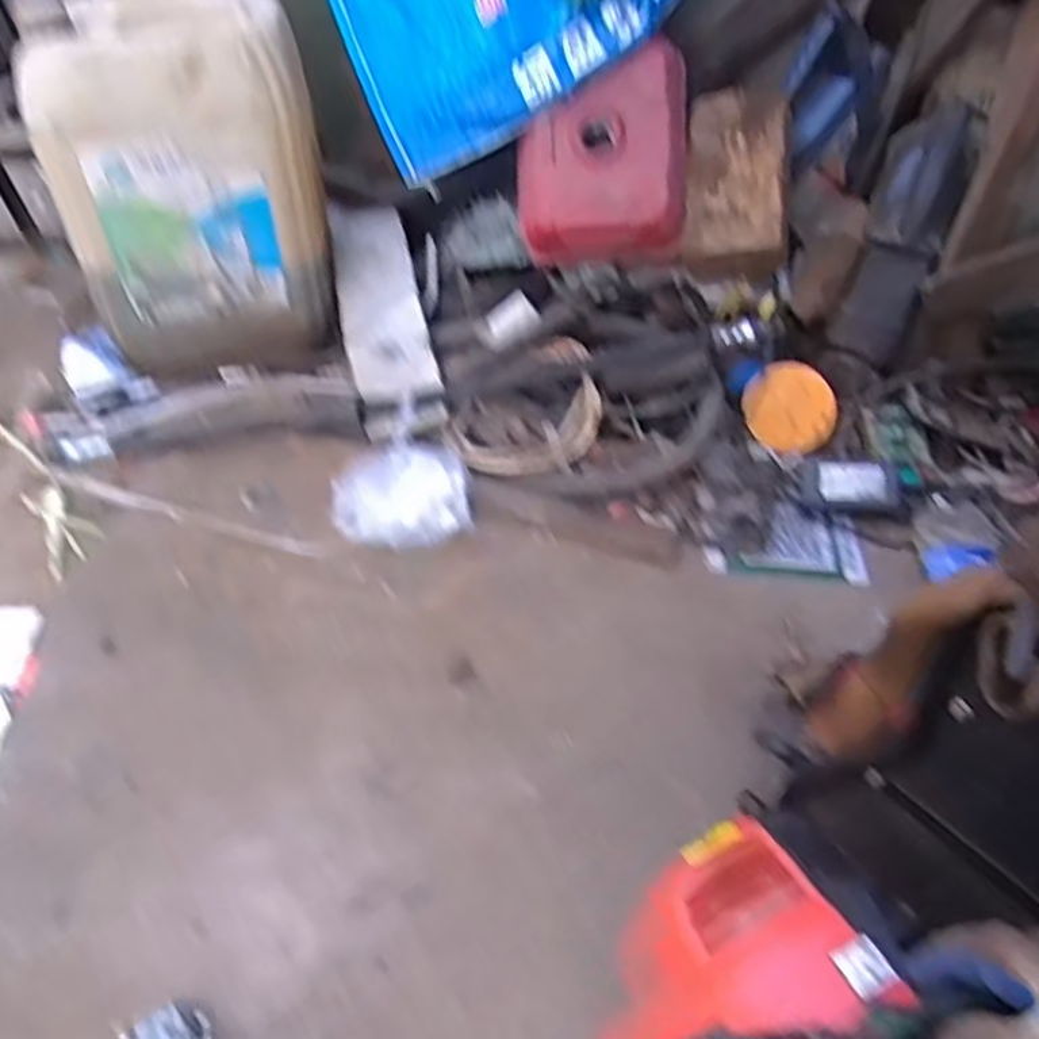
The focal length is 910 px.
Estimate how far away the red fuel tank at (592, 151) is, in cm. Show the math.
Edges: (658, 35), (657, 250)
Physical size ~ 24.5 cm
Apparent size = sqrt((658 - 657)**2 + (250 - 35)**2) = 215 px
Depth = focal length * physical size / apparent size = 910 * 24.5 / 215 = 103.7 cm
